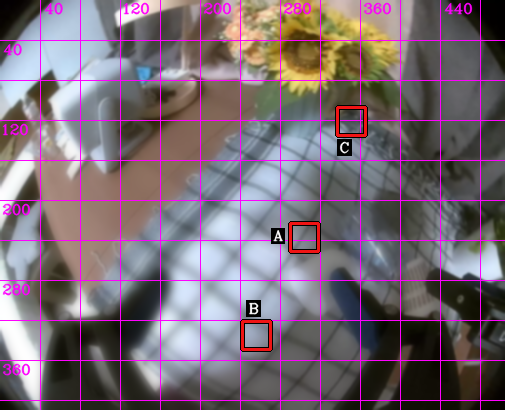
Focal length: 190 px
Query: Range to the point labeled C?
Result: 368 millimeters.
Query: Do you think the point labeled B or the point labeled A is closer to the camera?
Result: The point labeled B.
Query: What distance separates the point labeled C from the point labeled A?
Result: 309 millimeters.
